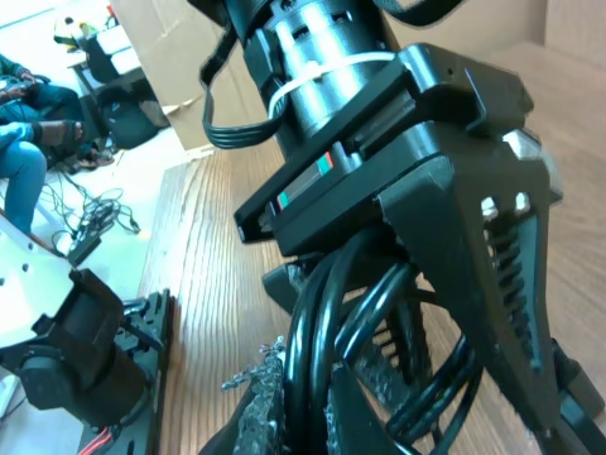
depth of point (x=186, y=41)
73.2 cm.
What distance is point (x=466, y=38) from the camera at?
82.0 cm.
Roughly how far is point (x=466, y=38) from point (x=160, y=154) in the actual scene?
282.1 cm.
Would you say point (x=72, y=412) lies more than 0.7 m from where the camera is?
No.
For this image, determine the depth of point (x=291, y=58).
13.9 cm.
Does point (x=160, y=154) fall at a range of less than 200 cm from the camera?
No.
